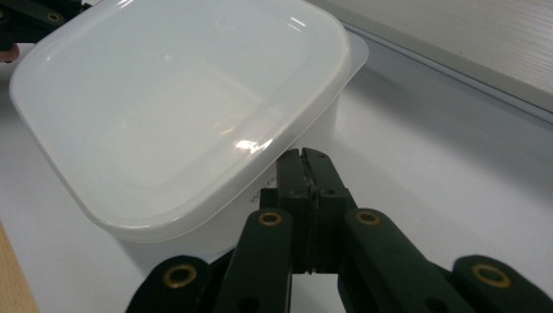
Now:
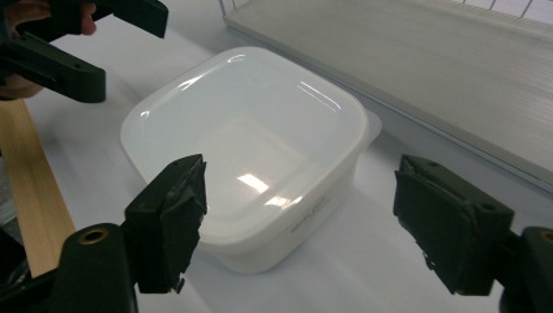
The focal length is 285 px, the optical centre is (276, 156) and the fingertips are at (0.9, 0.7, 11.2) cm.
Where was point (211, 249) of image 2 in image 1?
[127, 236]
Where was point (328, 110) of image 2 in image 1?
[294, 33]
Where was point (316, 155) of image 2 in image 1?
[279, 96]
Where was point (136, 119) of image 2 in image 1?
[35, 66]
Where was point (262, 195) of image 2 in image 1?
[206, 151]
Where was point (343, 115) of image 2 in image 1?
[317, 39]
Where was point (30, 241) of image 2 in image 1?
out of view
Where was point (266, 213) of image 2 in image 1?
[209, 176]
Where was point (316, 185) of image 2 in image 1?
[278, 136]
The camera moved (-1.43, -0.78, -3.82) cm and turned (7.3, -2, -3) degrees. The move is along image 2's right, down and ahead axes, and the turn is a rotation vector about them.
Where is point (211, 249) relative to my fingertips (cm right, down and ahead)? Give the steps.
Same point in image 1: (127, 236)
Lens distortion: small
With the camera's turn undone = (127, 236) rotated by (-7.3, 2, 3) degrees = (128, 267)
Parallax in x = 128 - 211 = -83 px
Pixels from centre = 128 - 276 = -148 px
Depth = (focal length * move right - pixels from centre * move ahead) / parallax = (285 * (-1.43) - (-148) * (-3.82)) / (-83) = (-407.55 - 565.36) / (-83) = -972.91 / (-83) = 11.7 cm
Right of the camera = (x - centre x) * depth / focal length = (211 - 276) * 11.7 / 285 = -2.7 cm
Down from the camera = (y - centre y) * depth / focal length = (249 - 156) * 11.7 / 285 = 3.8 cm
From the fingertips = (right, down, depth) - fingertips = (-2.7, 3.8, 11.7) - (0.9, 0.7, 11.2) = (-3.6, 3.1, 0.5) cm
Would closing now pinch that exact spot? no
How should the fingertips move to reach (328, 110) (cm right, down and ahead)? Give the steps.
Same point in image 1: (294, 33)
Lens distortion: small
With the camera's turn undone = (294, 33) rotated by (-7.3, 2, 3) degrees = (308, 75)
Parallax in y = 75 - 110 = -35 px
Pixels from centre = 75 - 156 = -81 px
Depth = (focal length * move down - pixels from centre * move ahead) / parallax = (285 * (-0.78) - (-81) * (-3.82)) / (-35) = (-222.3 - 309.42) / (-35) = -531.72 / (-35) = 15.2 cm
Right of the camera = (x - centre x) * depth / focal length = (328 - 276) * 15.2 / 285 = 2.8 cm
Down from the camera = (y - centre y) * depth / focal length = (110 - 156) * 15.2 / 285 = -2.5 cm
From the fingertips = (right, down, depth) - fingertips = (2.8, -2.5, 15.2) - (0.9, 0.7, 11.2) = (1.9, -3.2, 4.0) cm
Would closing now pinch that exact spot? no
